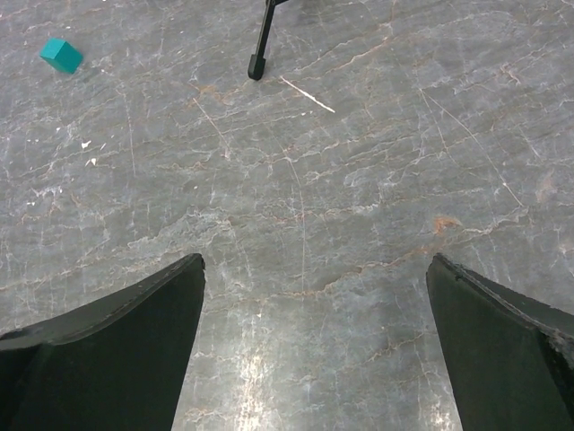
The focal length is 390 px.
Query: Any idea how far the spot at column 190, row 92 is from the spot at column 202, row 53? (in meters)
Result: Approximately 0.048 m.
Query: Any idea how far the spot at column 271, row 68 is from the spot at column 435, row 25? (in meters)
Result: Approximately 0.154 m.
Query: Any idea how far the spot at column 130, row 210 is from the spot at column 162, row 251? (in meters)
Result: Approximately 0.056 m.
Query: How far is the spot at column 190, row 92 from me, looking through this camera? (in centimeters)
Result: Close to 38.9 cm.
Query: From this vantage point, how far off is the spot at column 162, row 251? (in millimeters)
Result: Roughly 335 mm.
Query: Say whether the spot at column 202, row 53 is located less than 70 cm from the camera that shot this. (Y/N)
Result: Y.
